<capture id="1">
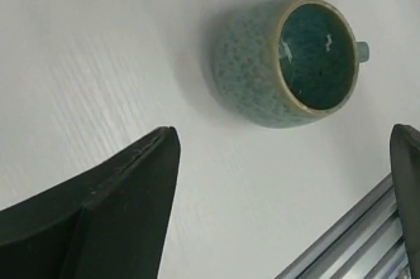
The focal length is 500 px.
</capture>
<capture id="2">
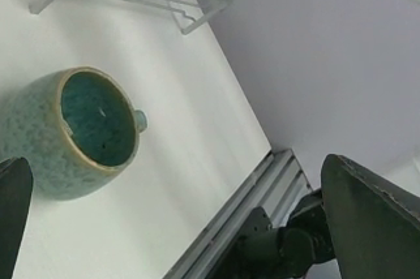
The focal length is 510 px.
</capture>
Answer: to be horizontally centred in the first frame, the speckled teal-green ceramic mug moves left.
